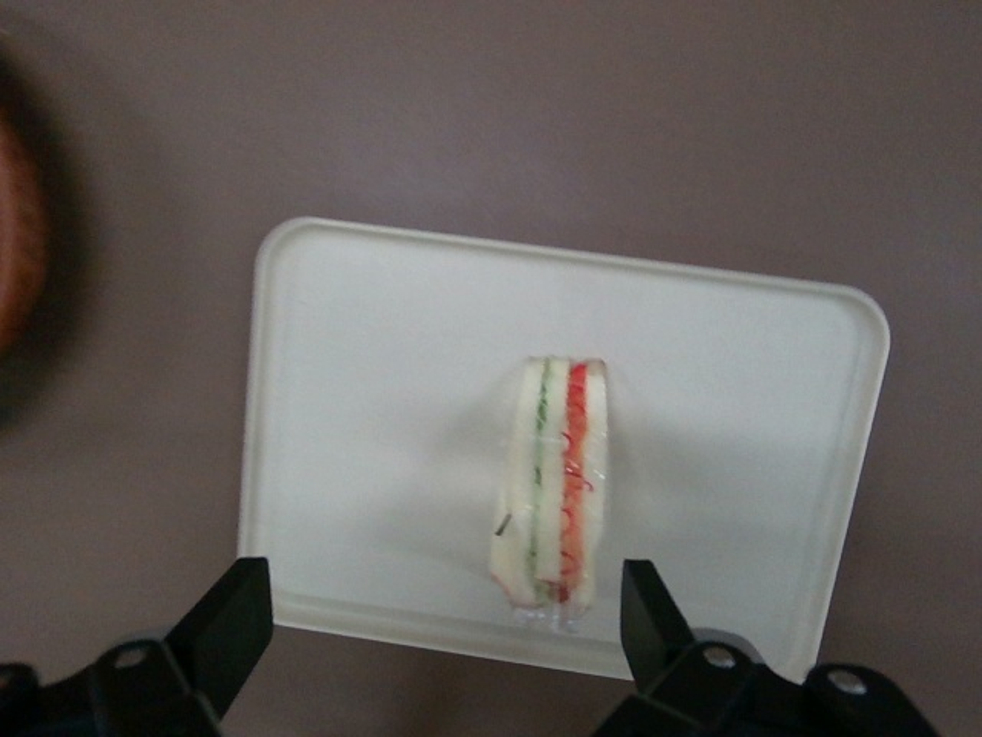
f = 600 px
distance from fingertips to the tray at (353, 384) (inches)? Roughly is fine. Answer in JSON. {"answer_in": 9}
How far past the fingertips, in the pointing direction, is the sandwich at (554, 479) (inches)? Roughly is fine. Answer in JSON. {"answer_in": 6}
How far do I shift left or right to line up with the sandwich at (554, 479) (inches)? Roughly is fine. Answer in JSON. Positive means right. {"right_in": 2}
